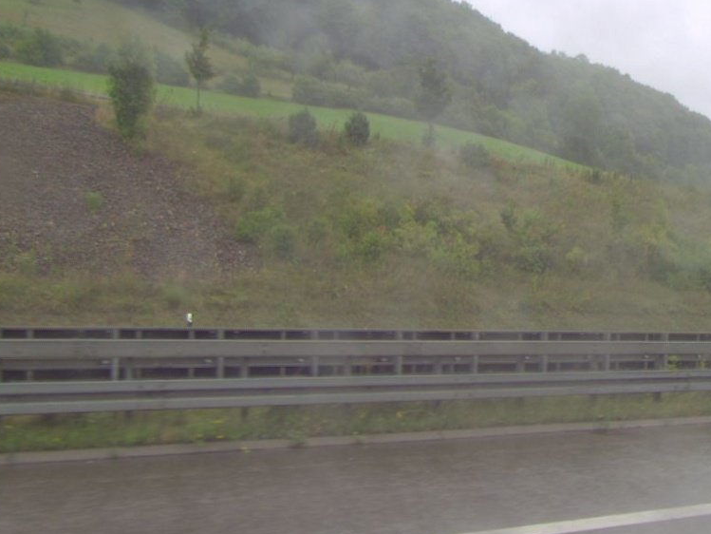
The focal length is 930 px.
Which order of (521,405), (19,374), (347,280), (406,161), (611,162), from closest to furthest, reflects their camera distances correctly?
1. (19,374)
2. (521,405)
3. (347,280)
4. (406,161)
5. (611,162)

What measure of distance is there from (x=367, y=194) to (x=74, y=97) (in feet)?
54.3

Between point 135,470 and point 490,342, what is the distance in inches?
192

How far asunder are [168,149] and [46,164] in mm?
6693

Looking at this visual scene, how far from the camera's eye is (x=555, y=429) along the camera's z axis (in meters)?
12.7

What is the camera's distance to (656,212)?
176 ft

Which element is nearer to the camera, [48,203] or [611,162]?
[48,203]

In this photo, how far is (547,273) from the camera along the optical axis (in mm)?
44208

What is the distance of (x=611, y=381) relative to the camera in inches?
521

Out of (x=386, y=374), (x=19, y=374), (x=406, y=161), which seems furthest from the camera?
(x=406, y=161)

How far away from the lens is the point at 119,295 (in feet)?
108

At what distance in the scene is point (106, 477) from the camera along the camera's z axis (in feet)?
33.2

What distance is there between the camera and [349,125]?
183 feet

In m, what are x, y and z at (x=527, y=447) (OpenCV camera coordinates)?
(2.37, 2.37, 12.58)

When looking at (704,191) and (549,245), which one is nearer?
(549,245)

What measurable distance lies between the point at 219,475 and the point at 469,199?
42.3 m

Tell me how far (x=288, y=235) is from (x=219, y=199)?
586 cm

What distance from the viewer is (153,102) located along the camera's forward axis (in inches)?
2086

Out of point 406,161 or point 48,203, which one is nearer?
point 48,203

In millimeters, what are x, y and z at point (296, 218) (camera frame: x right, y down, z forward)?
(-2410, -1979, 40185)

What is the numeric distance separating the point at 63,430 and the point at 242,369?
321cm

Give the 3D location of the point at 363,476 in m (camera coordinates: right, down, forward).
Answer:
(0.10, 2.46, 11.36)

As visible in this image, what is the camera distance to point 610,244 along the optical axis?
165 ft
